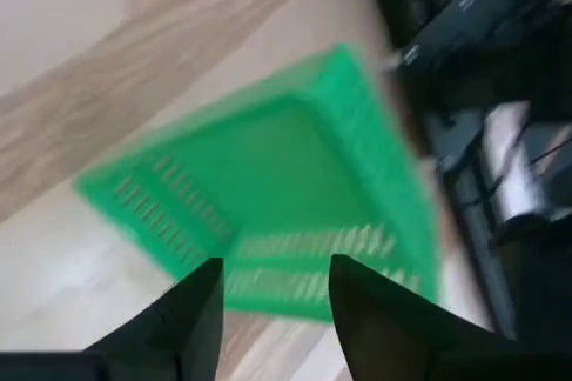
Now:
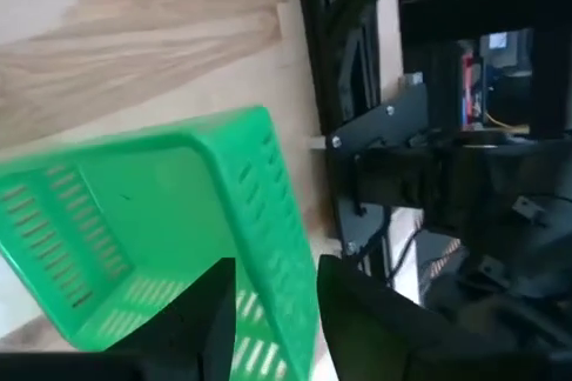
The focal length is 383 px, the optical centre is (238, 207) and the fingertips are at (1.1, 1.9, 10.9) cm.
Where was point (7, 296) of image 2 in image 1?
[140, 276]
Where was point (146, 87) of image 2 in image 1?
[211, 55]
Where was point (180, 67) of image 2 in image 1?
[237, 24]
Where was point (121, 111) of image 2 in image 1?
[194, 85]
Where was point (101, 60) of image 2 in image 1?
[165, 40]
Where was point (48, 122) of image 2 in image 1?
[137, 113]
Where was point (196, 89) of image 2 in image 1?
[257, 43]
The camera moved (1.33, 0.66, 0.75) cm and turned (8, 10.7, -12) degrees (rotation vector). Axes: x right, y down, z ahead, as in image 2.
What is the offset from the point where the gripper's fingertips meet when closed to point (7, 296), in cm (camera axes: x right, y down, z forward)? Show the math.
Same point in image 1: (140, 276)
Lens distortion: small, but the shift is too small to rely on once the turn is undone
Depth: about 20.0 cm
Right of the camera = (x - centre x) * depth / focal length = (7 - 238) * 20.0 / 383 = -12.1 cm
Down from the camera = (y - centre y) * depth / focal length = (296 - 207) * 20.0 / 383 = 4.6 cm
Offset = (right, down, depth) - fingertips = (-12.1, 4.6, 20.0) - (1.1, 1.9, 10.9) = (-13.2, 2.7, 9.1) cm
If I closed now, would that point be between the fingertips? no
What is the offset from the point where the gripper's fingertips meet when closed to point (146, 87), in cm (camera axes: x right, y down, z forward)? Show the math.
Same point in image 1: (211, 55)
Lens distortion: small, but the shift is too small to rely on once the turn is undone
Depth: about 24.6 cm
Right of the camera = (x - centre x) * depth / focal length = (146 - 238) * 24.6 / 383 = -5.9 cm
Down from the camera = (y - centre y) * depth / focal length = (87 - 207) * 24.6 / 383 = -7.7 cm
Offset = (right, down, depth) - fingertips = (-5.9, -7.7, 24.6) - (1.1, 1.9, 10.9) = (-7.0, -9.6, 13.7) cm
If I closed now, would that point be between the fingertips? no
